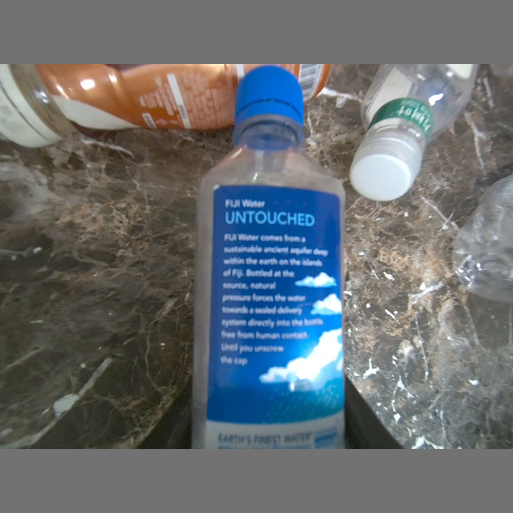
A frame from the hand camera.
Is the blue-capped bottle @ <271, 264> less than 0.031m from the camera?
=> no
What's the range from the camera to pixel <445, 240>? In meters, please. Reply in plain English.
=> The depth is 0.186m.
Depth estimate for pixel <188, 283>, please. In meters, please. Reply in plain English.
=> That's 0.127m.
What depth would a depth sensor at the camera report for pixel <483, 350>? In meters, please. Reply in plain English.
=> Somewhere near 0.178m.
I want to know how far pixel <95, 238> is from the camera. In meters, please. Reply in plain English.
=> 0.119m from the camera.
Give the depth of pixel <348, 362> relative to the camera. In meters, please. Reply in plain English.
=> 0.144m or so.
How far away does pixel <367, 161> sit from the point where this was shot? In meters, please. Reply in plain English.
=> Roughly 0.132m from the viewpoint.
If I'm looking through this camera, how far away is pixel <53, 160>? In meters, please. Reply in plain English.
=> Somewhere near 0.119m.
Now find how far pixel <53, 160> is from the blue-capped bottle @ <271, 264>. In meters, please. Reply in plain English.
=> It's about 0.135m.
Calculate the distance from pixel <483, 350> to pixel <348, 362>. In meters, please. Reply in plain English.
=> Roughly 0.140m in a straight line.
